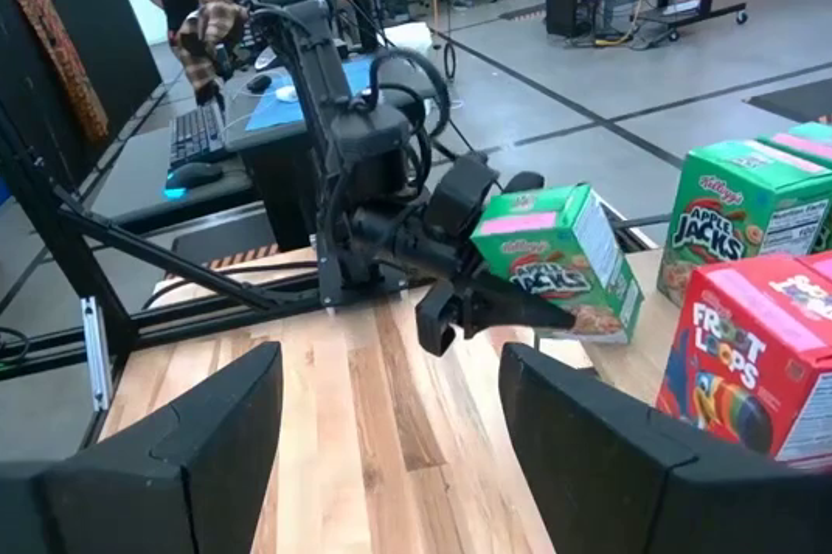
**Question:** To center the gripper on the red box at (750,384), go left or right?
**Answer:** Right.

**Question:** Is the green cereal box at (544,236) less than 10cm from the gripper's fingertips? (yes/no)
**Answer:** No.

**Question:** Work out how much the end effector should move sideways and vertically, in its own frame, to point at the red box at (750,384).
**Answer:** Right: 16.1cm and down: 6.1cm.

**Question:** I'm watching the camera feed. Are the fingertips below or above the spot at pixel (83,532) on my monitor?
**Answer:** Above.

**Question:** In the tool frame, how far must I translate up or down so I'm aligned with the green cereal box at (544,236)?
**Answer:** Down: 3.6cm.

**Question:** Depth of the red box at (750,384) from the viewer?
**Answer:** Approximately 21.3cm.

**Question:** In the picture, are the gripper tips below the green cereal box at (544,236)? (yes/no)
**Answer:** Yes.

